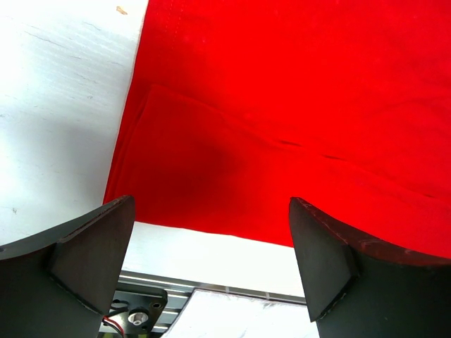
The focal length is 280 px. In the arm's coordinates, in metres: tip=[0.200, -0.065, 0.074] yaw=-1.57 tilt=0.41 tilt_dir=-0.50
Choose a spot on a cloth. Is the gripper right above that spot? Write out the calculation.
Cloth: pixel (263, 102)
Going straight down, the gripper lands at: (195, 150)
Gap right in the picture ~ 0.049 m
Gap up in the picture ~ 0.033 m
Picture right, in the arm's axes = (cos(yaw), sin(yaw)) = (cos(-1.57), sin(-1.57)) = (0.001, -1.000)
Picture up, in the arm's axes = (-sin(yaw), cos(yaw)) = (1.000, 0.001)
Move = gap right * picture right + gap up * picture up = 0.049 * (0.001, -1.000) + 0.033 * (1.000, 0.001) = (0.033, -0.049) m
Target = tip + move = (0.200, -0.065) + (0.033, -0.049) = (0.233, -0.114) m
Length of the move = sqrt(0.033**2 + (-0.049)**2) = 0.059 m
Lined up (within 0.02 m)? 0.059 >= 0.02, so no
